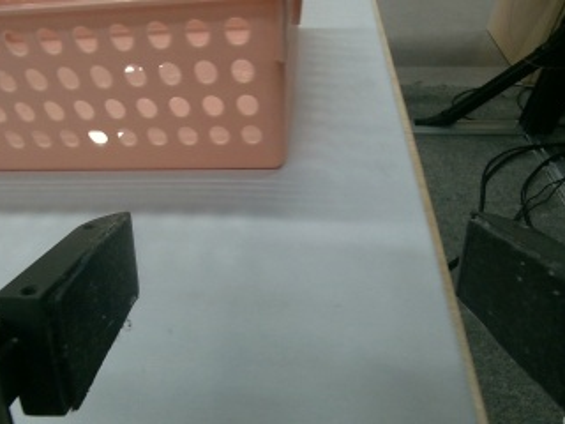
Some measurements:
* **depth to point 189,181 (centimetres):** 18.7
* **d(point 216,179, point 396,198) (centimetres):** 8.4
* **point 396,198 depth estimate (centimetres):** 17.0
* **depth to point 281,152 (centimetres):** 18.2
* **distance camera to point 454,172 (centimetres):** 134.1
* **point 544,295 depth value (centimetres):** 7.1
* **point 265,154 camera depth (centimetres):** 18.1
